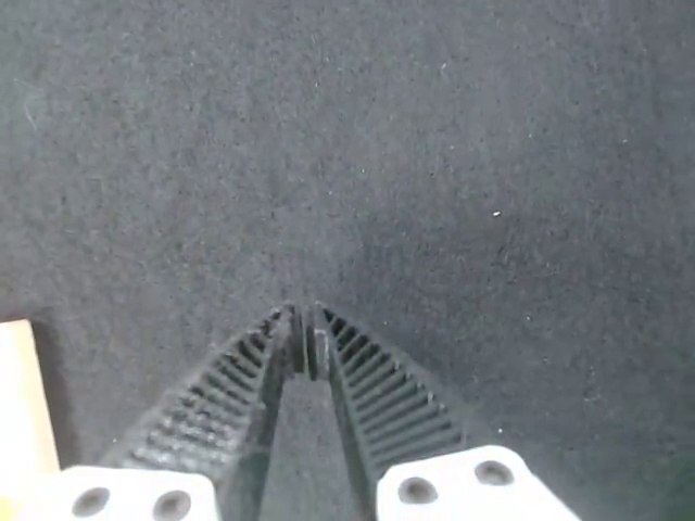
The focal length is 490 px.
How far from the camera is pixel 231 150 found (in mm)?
150

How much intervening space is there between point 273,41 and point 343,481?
0.133 metres

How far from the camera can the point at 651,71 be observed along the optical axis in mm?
141

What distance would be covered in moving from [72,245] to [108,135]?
36 mm

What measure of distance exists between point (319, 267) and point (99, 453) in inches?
3.51

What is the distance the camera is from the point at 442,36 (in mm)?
145

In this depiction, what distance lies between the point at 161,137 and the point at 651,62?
0.475 feet

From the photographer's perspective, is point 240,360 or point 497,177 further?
point 497,177

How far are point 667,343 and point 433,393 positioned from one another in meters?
0.088

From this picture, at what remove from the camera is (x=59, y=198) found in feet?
0.504

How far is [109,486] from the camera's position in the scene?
0.248 ft

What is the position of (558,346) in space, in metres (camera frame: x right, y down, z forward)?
(0.062, 0.027, 0.142)

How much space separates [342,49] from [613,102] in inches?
3.12

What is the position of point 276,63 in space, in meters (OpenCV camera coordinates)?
(-0.019, -0.057, 0.149)

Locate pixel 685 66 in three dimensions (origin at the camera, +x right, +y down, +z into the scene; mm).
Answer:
(98, -53, 140)

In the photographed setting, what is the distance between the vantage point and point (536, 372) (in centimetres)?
14.3

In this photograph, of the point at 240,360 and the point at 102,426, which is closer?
the point at 240,360

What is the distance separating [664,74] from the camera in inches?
5.53

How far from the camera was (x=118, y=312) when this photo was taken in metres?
0.152

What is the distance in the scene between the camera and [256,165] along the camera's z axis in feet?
0.489

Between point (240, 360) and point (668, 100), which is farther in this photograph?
point (668, 100)
